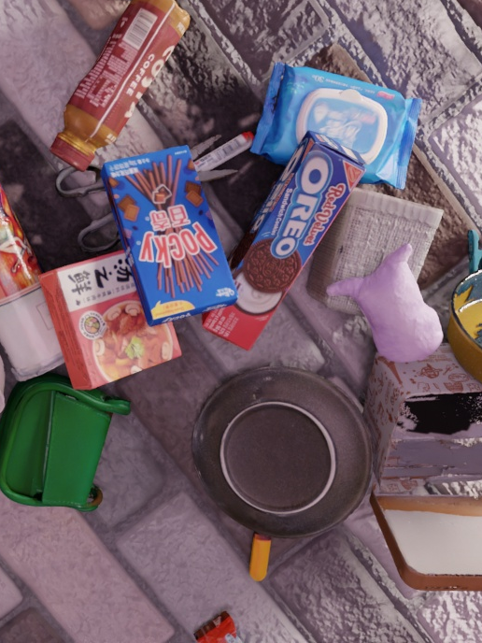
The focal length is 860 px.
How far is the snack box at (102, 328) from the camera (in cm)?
80.6
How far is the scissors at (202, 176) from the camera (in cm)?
82.6
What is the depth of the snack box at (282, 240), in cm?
80.6
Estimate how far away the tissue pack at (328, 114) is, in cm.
82.3
